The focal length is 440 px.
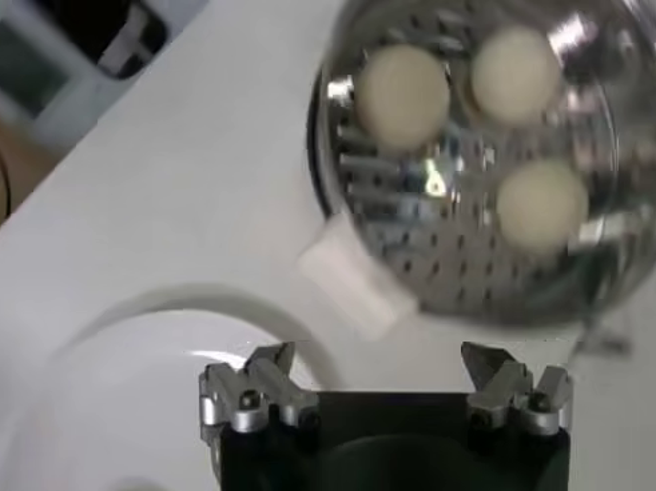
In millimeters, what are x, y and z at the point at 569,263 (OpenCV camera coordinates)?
(210, 16, 369)

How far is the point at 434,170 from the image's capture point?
1.180 feet

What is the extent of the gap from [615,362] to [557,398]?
19.28 inches

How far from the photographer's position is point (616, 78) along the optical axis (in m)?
0.360

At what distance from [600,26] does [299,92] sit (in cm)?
29.4

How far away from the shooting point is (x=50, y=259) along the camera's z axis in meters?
0.452

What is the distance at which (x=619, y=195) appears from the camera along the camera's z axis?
1.203 ft

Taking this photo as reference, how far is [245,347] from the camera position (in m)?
0.459

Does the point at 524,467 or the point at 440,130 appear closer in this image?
the point at 524,467

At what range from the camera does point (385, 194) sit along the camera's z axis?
0.353 m

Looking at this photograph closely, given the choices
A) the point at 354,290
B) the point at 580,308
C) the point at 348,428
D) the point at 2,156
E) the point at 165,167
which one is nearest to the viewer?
the point at 348,428

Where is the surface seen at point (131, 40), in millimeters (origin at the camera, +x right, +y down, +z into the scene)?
(-410, -430, 960)

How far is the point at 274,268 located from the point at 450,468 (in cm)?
37.2

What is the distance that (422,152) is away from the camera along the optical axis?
35.9cm

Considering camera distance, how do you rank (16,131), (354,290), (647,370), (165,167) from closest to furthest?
(354,290), (165,167), (647,370), (16,131)

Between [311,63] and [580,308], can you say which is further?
[311,63]

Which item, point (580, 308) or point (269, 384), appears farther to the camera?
point (580, 308)

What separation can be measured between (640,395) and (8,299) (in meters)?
0.730

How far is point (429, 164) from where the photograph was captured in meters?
0.359

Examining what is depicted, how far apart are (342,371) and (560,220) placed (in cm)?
27.5

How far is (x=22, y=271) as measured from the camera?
448 mm

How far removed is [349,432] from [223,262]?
13.85 inches

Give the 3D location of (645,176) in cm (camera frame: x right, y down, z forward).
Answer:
(26.0, -5.6, 34.3)
